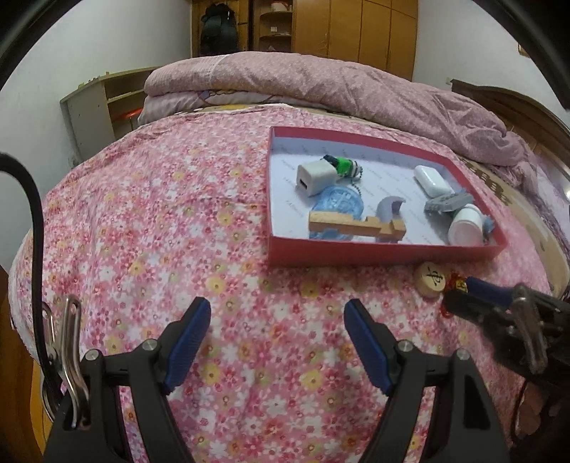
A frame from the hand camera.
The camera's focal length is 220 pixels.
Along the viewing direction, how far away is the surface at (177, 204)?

7.2 inches

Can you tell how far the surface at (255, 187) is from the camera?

8.0 inches

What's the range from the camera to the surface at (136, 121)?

42.9 inches

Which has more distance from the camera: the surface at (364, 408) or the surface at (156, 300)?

the surface at (156, 300)

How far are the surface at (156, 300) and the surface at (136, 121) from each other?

61.6 inches

